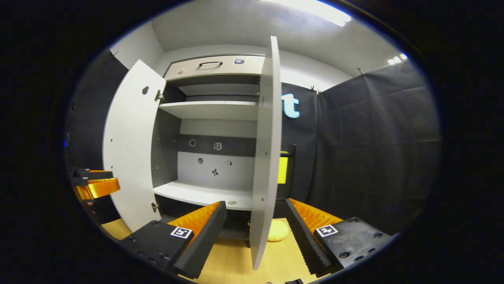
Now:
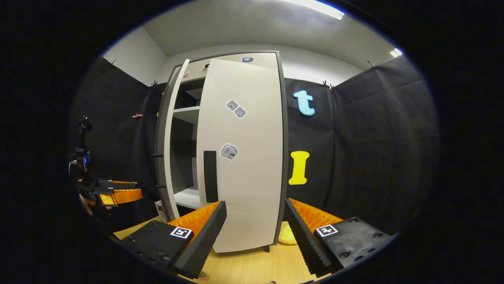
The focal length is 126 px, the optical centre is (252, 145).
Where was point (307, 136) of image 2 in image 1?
[290, 138]
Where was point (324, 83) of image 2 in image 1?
[312, 87]
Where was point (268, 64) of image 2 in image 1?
[258, 67]
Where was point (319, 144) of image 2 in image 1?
[301, 146]
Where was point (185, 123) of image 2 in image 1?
[174, 117]
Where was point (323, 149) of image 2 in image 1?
[305, 151]
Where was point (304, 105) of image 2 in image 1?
[289, 108]
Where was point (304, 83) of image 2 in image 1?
[292, 87]
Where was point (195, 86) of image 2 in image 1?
[187, 83]
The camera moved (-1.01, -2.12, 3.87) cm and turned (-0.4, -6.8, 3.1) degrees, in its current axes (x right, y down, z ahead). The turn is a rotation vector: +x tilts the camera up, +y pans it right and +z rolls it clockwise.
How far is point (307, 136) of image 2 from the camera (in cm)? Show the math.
Match in image 1: (290, 138)
Lens distortion: small
Corrected for the turn = (290, 138) rotated by (0.4, 6.8, -3.1) degrees = (307, 134)
Disparity in y = 134 − 136 = -2 px, too small to triangulate
Estimated depth ≈ 112.4 cm
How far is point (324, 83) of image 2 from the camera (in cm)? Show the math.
Match in image 1: (312, 87)
Lens distortion: too large to triangulate
Estimated depth ≈ 118.2 cm
